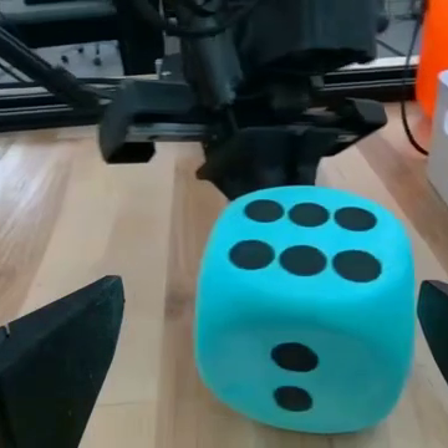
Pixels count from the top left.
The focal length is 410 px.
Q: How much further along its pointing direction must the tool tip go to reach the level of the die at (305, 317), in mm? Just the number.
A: 14
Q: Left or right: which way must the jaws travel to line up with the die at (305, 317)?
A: right
